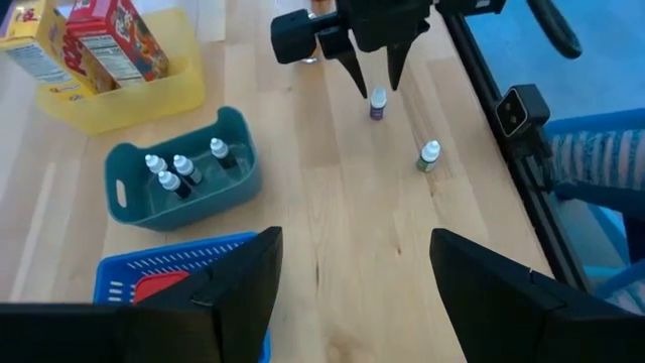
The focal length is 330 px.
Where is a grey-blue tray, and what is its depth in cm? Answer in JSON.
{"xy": [132, 187], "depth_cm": 36.6}
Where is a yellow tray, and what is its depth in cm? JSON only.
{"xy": [186, 75], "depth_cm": 38.9}
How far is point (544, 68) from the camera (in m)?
1.464
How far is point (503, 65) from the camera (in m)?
1.487
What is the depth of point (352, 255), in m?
0.343
